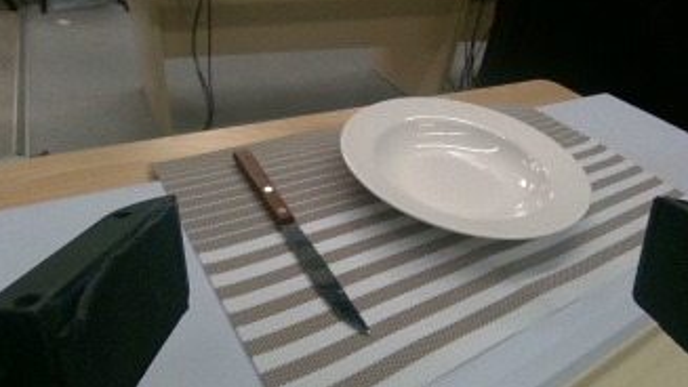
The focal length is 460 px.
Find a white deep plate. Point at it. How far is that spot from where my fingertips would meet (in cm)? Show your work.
Where the fingertips would meet: at (402, 212), depth ≈ 11.2 cm
White deep plate: at (449, 158), depth ≈ 44.0 cm
Forward = object depth − fingertip depth = 44.0 − 11.2 = 32.8 cm
Right of the fingertips ≈ 7.4 cm
Down from the fingertips ≈ -4.6 cm
Distance = √(forward² + right² + down²) = √(32.8² + 7.4² + (-4.6)²) = 33.9 cm
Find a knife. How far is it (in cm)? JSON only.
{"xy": [314, 263], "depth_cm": 31.3}
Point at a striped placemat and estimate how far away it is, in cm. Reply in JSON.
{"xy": [449, 291], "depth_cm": 31.3}
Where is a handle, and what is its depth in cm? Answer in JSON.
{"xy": [245, 160], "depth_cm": 38.6}
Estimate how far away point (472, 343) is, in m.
0.281
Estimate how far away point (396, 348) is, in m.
0.271
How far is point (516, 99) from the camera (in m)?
0.642
